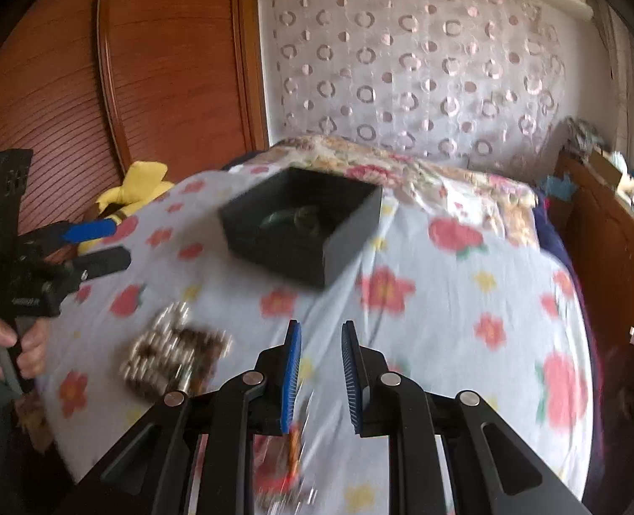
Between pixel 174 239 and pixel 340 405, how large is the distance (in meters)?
0.285

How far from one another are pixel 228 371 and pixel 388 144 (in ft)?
6.718

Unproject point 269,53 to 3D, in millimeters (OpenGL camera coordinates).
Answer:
(-405, 1732, -1661)

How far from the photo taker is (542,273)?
0.231 meters

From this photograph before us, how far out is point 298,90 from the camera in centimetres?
182.7

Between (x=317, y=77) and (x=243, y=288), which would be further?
(x=317, y=77)

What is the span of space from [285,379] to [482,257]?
0.904ft

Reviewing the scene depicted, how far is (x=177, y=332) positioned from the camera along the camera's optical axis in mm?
180

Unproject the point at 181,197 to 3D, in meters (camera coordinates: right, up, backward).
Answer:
(-0.238, 0.106, -0.402)

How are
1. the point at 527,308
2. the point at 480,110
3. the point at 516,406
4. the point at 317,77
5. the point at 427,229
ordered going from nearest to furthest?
the point at 516,406, the point at 527,308, the point at 427,229, the point at 480,110, the point at 317,77

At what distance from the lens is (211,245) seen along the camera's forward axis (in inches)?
11.43

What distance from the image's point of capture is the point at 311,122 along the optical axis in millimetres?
1983

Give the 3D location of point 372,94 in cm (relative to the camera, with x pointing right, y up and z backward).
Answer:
(41.1, 123.7, -164.2)

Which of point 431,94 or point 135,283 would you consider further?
point 431,94

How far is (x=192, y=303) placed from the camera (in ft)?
0.740

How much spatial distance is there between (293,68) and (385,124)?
894 millimetres

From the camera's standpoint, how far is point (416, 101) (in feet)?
5.057

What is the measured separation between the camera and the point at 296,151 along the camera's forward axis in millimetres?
1187

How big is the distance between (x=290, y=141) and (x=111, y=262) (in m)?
1.320

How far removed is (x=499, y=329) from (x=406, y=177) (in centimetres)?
96.6

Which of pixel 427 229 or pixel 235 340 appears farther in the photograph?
pixel 427 229

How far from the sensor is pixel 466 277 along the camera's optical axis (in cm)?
23.5

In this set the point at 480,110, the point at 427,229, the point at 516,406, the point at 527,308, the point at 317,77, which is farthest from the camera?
the point at 317,77
